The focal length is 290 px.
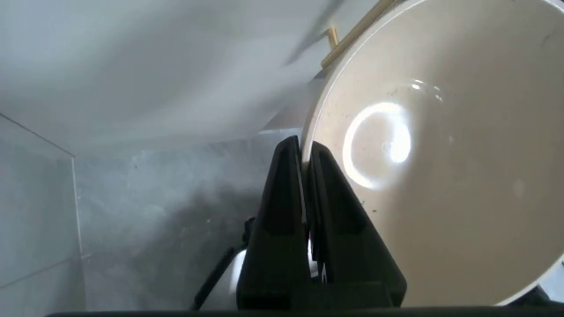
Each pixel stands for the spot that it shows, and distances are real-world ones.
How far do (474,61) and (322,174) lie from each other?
0.115 meters

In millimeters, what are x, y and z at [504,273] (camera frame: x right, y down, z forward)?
(117, 59, 149)

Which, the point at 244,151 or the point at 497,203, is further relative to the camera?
the point at 244,151

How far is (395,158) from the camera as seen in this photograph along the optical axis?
18.0cm

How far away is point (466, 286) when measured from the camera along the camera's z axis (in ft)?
0.496

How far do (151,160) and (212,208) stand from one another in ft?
0.640

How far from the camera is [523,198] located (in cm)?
15.8

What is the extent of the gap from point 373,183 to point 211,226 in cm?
63.9

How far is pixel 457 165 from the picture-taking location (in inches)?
6.95

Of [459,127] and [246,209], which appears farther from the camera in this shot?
[246,209]

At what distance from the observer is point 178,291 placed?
0.708m

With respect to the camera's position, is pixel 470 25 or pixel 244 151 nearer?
pixel 470 25

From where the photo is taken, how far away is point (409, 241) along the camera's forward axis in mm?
173

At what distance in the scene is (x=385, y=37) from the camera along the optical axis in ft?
0.439

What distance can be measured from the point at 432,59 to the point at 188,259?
71.9 cm

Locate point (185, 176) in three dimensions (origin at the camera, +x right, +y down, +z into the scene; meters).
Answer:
(-0.248, 0.037, 0.732)

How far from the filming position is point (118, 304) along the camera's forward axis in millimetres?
660

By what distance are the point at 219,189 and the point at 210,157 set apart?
9.0 centimetres

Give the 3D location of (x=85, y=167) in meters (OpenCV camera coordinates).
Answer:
(-0.454, 0.013, 0.655)

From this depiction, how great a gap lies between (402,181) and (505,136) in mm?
61

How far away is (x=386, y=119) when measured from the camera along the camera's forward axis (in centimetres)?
17.2
